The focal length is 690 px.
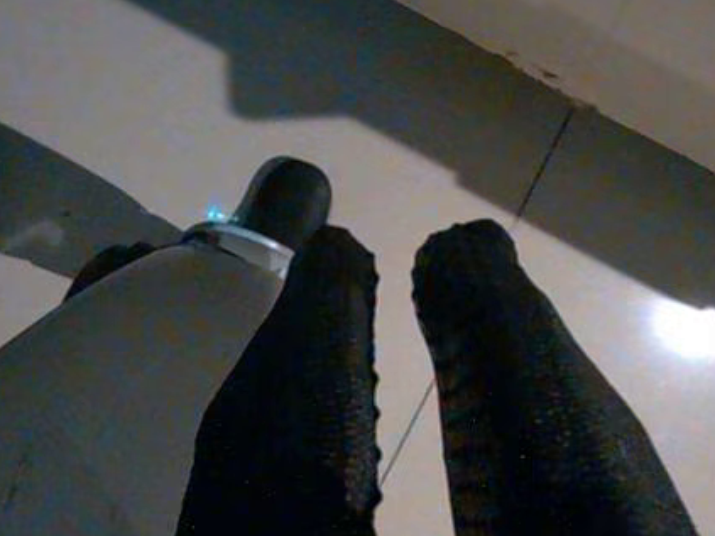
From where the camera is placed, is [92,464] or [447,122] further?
[447,122]

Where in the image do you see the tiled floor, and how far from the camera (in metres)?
(70, 98), 0.579 metres

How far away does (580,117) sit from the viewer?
59.3cm

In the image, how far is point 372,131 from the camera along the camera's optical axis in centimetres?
59.0

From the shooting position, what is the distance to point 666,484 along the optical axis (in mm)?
64

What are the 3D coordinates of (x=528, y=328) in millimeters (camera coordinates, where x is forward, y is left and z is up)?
(73, -18, -6)

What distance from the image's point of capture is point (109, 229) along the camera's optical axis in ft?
1.97

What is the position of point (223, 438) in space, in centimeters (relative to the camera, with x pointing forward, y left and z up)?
(6.6, 1.3, -1.6)

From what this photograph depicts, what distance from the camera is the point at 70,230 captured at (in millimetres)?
600

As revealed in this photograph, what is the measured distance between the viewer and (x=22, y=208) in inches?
23.44

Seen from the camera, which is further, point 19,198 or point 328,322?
point 19,198

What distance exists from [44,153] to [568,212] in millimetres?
470

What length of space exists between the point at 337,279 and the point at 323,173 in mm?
520

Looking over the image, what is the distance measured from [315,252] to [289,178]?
50.0 centimetres

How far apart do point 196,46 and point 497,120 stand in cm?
27.1

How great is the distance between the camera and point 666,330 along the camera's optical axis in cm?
62.8

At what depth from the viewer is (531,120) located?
587mm

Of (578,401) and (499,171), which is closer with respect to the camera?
(578,401)
